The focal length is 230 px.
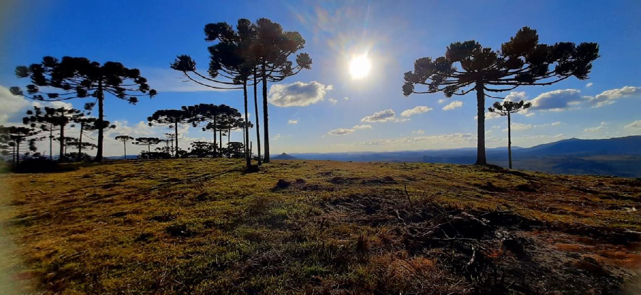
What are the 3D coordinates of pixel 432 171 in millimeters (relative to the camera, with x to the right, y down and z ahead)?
(6714, 1461, 13852)

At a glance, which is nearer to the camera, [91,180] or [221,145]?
[91,180]

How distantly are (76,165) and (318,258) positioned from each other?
2425cm

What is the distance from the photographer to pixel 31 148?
32281 mm

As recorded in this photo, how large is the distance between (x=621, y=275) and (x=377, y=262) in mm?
2961

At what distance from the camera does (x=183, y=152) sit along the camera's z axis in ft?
139

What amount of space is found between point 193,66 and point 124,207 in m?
11.7

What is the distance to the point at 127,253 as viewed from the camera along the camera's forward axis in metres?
3.97

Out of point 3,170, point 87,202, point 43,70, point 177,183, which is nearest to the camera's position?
point 87,202

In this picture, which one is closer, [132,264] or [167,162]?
[132,264]

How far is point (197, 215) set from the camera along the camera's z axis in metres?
5.93

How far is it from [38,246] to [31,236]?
105 cm

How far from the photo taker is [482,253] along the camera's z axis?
3586 millimetres

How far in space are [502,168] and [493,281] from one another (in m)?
17.4

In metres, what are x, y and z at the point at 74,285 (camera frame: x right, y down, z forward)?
(-3.27, 1.83, 3.08)

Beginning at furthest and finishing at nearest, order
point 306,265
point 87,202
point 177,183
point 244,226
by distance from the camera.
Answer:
point 177,183, point 87,202, point 244,226, point 306,265

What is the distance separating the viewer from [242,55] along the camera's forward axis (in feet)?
53.3

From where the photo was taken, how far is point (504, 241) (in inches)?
152

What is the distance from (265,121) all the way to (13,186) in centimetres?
1315

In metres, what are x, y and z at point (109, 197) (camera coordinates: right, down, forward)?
(-7.56, 1.79, 8.30)

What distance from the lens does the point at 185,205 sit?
22.9ft

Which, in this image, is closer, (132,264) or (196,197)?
(132,264)

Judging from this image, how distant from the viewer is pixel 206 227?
516 centimetres
